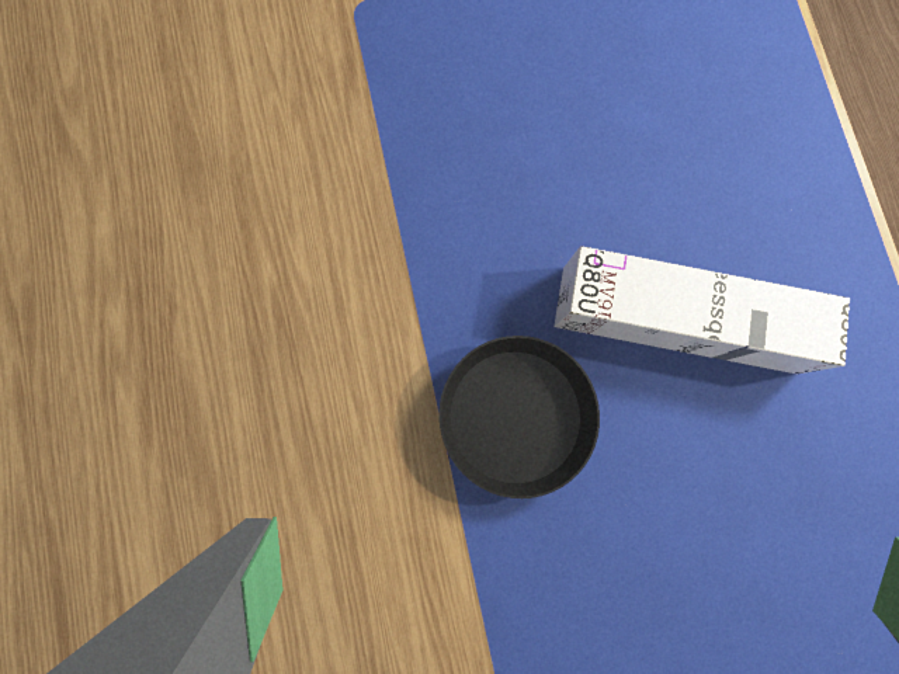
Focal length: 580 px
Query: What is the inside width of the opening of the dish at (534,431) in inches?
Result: 4
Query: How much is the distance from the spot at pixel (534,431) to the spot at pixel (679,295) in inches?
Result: 5
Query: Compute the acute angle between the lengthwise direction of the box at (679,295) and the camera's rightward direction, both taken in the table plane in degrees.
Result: 11
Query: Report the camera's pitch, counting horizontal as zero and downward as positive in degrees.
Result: 80
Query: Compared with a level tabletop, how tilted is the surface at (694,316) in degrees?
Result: 0
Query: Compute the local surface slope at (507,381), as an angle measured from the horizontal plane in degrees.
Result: 0
